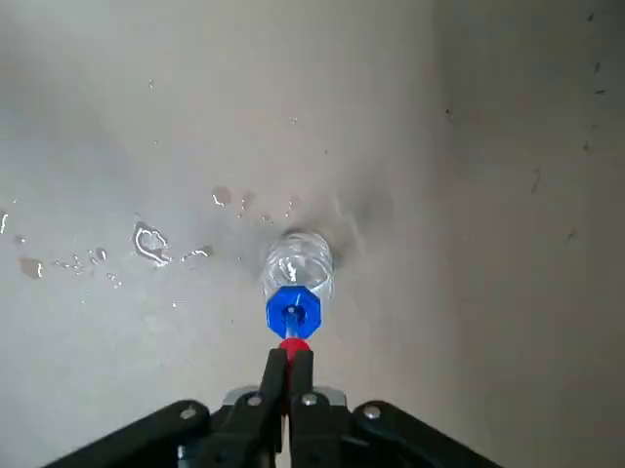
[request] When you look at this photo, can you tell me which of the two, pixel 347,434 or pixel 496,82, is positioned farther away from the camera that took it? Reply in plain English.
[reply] Seen from the camera, of pixel 347,434 and pixel 496,82 the further one is pixel 496,82.
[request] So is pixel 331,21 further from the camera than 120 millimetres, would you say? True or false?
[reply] True
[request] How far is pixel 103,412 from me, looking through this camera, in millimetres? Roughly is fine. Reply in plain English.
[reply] As far as I can tell, pixel 103,412 is 394 millimetres from the camera.
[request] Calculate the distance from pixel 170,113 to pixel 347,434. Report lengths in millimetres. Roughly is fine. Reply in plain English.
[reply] The distance separating pixel 170,113 and pixel 347,434 is roughly 290 millimetres.
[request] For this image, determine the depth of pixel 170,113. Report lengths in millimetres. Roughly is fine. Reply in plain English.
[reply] From the viewpoint of this photo, pixel 170,113 is 310 millimetres away.
